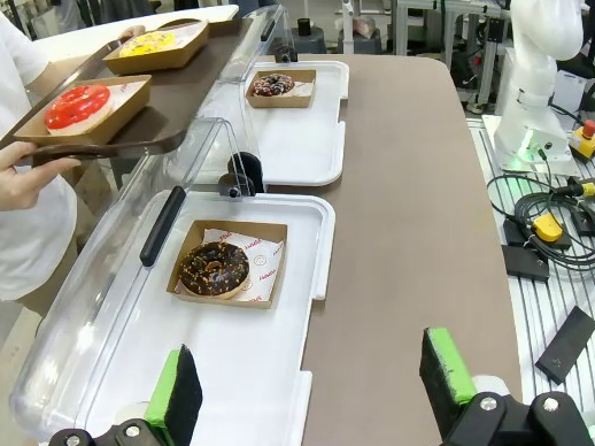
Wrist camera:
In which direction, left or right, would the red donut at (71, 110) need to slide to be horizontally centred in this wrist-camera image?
Right.
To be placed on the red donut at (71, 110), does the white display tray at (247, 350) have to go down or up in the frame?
Up.
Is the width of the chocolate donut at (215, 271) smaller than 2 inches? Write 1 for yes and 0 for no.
0
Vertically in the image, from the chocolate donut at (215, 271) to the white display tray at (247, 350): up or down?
Down.
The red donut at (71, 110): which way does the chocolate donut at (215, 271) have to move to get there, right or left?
Left.
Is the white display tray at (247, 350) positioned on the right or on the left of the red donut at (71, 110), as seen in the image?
Right.
